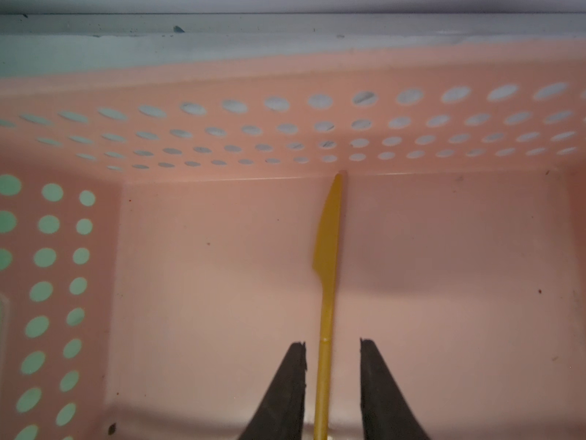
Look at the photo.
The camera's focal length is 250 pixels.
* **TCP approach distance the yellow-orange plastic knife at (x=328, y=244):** 6 cm
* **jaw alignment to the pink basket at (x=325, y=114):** left: 0 cm and up: 8 cm
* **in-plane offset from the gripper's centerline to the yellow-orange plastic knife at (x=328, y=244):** right: 0 cm and up: 1 cm
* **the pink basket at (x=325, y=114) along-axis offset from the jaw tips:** 3 cm
